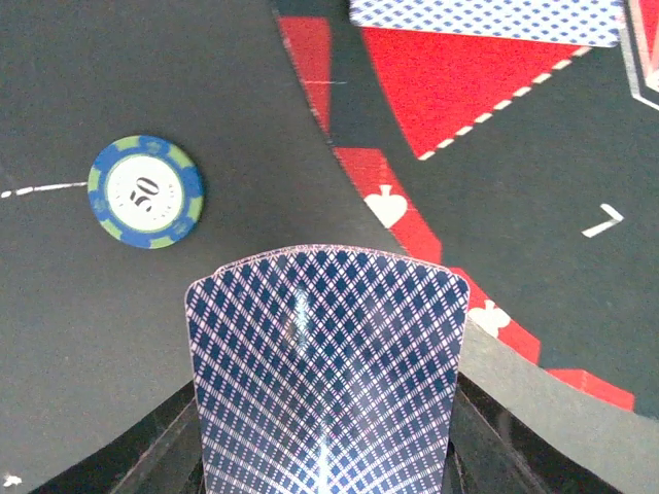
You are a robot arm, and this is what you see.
I need the depth offset of point [63, 378] relative to point [310, 39], please.
Answer: 3.0 cm
Looking at this photo, what's the depth of point [111, 340]?
Answer: 15.8 cm
How far back from the lens is point [262, 437]?
Answer: 8.1 cm
depth from camera for point [377, 369]
Answer: 8.0 cm
Is the separation between point [113, 126] and the camera under 5.8 cm? Write 1 for yes and 0 for no.
Answer: 0
Find the distance between point [579, 244] and the camera.
Answer: 14.8 cm
